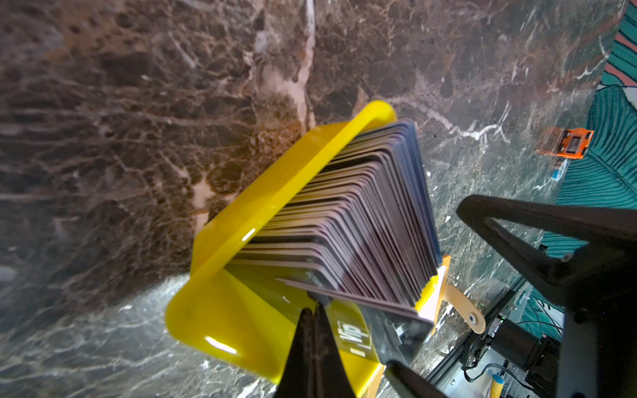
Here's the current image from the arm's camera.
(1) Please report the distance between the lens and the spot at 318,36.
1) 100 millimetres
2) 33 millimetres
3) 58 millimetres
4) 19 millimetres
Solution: 1
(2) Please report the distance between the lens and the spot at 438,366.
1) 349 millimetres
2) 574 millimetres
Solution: 1
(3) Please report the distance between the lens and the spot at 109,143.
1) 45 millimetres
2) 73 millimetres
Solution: 2
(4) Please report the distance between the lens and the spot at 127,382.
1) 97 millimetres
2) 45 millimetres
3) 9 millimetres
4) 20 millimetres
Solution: 1
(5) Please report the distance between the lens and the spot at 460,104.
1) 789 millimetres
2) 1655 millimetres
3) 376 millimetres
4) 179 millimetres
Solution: 4
